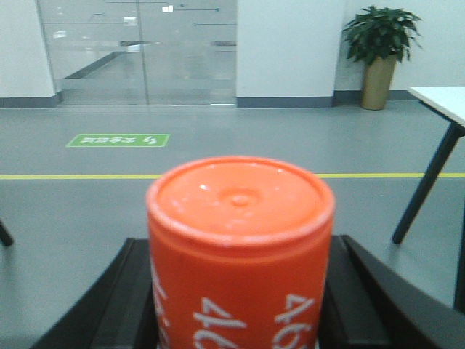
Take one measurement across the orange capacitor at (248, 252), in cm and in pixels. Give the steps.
Actual size: about 4.0 cm
Opposite edges: (150, 252), (328, 252)
Size in pixels = 328 - 150 = 178 px
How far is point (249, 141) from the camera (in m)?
2.839
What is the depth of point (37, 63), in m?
3.429
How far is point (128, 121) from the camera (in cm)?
326.2
